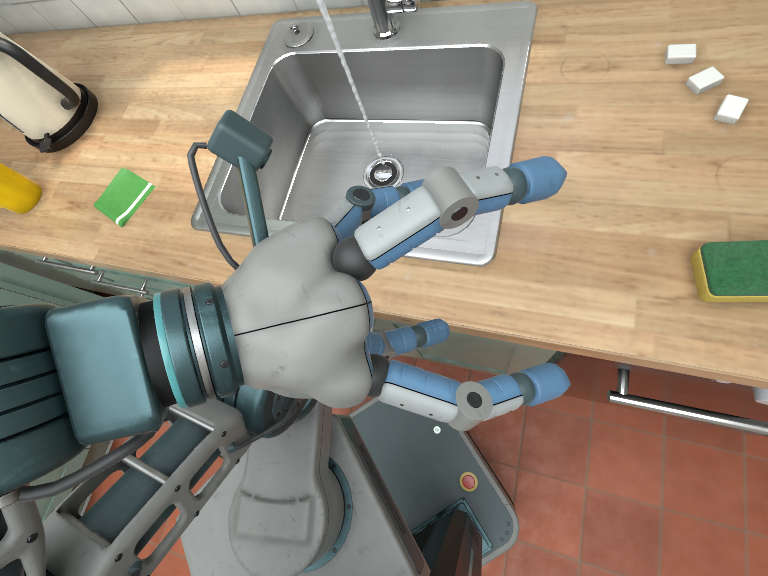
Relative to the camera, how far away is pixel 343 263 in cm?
18.4

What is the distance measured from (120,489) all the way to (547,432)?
4.032 ft

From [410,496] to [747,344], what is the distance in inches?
34.49

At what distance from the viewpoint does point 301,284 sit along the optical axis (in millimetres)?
181

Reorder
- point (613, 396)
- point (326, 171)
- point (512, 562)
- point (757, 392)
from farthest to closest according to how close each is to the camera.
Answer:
1. point (512, 562)
2. point (326, 171)
3. point (613, 396)
4. point (757, 392)

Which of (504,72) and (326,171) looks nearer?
(504,72)

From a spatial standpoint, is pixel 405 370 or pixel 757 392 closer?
pixel 405 370

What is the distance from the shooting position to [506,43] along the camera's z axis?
65.6 cm

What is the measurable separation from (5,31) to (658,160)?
1.665 metres

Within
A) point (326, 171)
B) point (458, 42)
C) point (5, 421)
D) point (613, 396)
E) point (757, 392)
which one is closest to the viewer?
point (5, 421)

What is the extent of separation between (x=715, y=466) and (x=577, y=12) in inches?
49.78

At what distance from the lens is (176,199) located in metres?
0.727

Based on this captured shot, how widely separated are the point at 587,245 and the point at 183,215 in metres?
0.675

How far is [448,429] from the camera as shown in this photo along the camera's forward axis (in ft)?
3.585

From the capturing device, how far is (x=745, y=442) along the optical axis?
3.675 ft

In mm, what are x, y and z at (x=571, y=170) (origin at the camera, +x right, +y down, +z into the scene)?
(270, -169, 553)

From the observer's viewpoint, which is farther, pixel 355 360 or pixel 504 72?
pixel 504 72

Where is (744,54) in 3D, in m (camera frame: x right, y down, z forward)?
(0.514, -0.333, 0.548)

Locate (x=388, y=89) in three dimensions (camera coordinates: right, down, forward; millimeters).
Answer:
(9, -416, 805)

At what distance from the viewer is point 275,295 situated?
0.181 metres

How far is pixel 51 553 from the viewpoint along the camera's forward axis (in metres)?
0.293

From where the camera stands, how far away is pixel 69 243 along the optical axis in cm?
75.8

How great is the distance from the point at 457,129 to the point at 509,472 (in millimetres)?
1052
